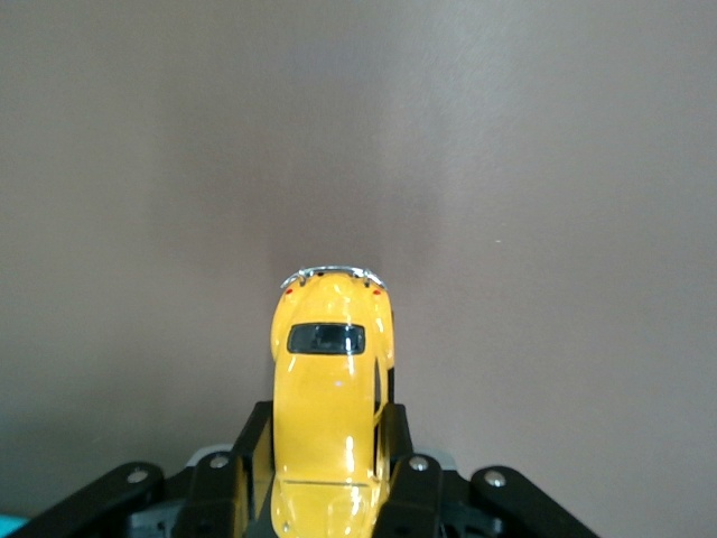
**Tell me the distance from the viewpoint to pixel column 417, row 259. In cm, please.**
22.2

**Looking at this photo, what's the depth of pixel column 347, row 340? In cm, please.**
14.6

**For this image, determine the depth of pixel column 342, row 174. In cm, please.**
21.9

**Find out if pixel column 29, row 141 is farther than 50 cm from the camera
Write 1 for yes and 0 for no.**
0

**Let me know how far beyond pixel column 217, row 516 pixel column 613, row 56 sits along the viewing direction. In cm, please.**
12.6

**Could you estimate how far pixel column 146, row 151 is from the camera? In cm, please.**
21.8

**Can you estimate how far pixel column 217, row 516 is from pixel column 29, row 141? In cm, please.**
22.2

**From pixel column 417, row 259, how far is pixel column 146, row 151? In cm, please.**
14.8

